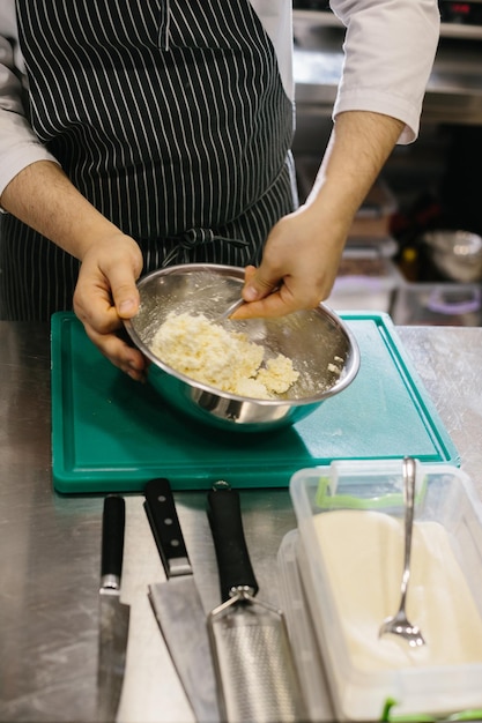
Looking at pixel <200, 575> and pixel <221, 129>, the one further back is pixel <221, 129>.
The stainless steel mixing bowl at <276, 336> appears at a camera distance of 1.47 m.
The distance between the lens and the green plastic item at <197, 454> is 1.35 m.
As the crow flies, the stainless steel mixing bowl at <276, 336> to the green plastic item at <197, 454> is 0.19 m.
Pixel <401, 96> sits 1.44 m from the camera.
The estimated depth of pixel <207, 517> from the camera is 1.30 m.
